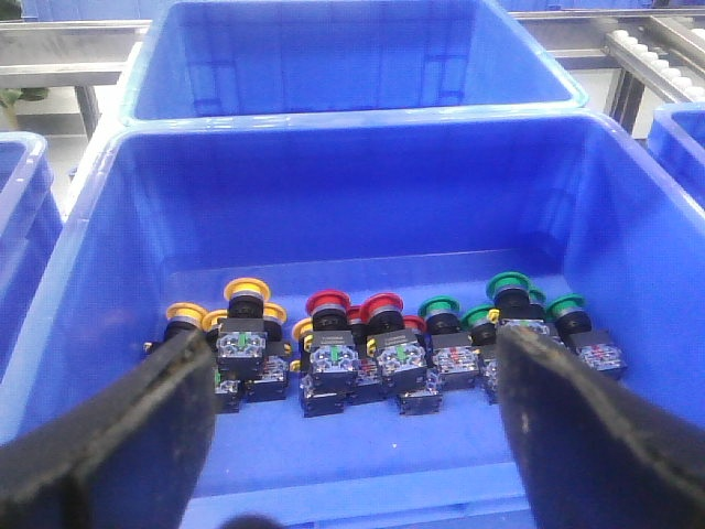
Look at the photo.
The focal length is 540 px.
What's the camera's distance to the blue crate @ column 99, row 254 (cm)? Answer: 36.7 cm
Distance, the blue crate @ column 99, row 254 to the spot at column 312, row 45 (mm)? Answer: 468 mm
